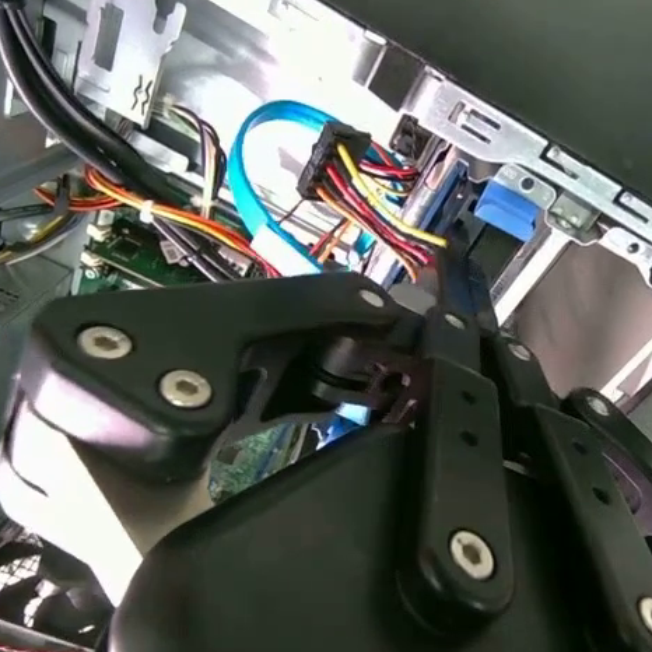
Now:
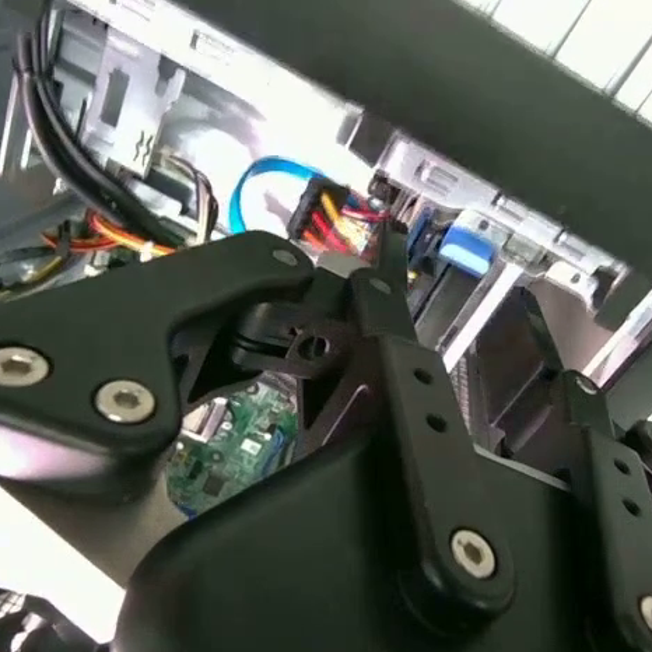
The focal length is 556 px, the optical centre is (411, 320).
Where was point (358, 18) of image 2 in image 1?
out of view
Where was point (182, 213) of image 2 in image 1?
[189, 169]
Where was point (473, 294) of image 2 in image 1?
[511, 264]
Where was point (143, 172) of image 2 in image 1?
[143, 123]
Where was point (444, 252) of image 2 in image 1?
[479, 214]
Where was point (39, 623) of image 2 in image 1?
[52, 590]
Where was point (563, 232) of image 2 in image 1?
[624, 193]
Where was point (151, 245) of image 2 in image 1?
[151, 204]
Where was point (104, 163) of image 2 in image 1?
[102, 113]
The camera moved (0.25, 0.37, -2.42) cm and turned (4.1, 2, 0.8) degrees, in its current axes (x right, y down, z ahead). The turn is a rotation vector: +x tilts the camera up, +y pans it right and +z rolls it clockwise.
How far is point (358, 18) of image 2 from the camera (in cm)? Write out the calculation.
Same point in image 1: out of view, so can't triangulate
Depth by eye: about 13.7 cm
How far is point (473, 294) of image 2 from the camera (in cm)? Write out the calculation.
Same point in image 1: (511, 264)
Lens distortion: small
Without the rotation = (511, 264) rotated by (-4.1, -2, -0.8) degrees = (490, 303)
Shift in x = 490 - 473 = 17 px
Pixels from centre = 490 - 411 = 79 px
Depth = (focal length * move right - pixels from centre * move ahead) / shift = (556 * 0.25 - 79 * (-2.42)) / 17 = (139 - (-191.18)) / 17 = 330.18 / 17 = 19.4 cm
